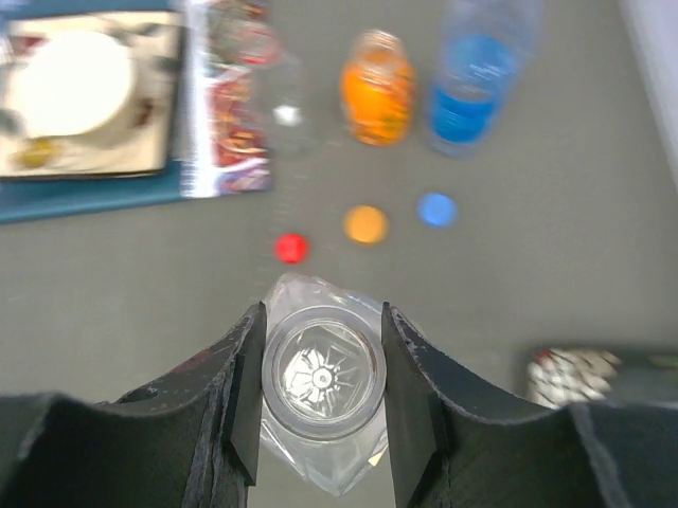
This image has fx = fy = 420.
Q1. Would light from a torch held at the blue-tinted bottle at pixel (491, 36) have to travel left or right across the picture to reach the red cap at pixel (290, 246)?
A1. Left.

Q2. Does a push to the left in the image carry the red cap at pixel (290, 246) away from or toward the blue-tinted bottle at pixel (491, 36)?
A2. Away from.

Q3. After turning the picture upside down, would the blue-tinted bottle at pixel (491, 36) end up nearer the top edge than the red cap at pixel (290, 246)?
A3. No.

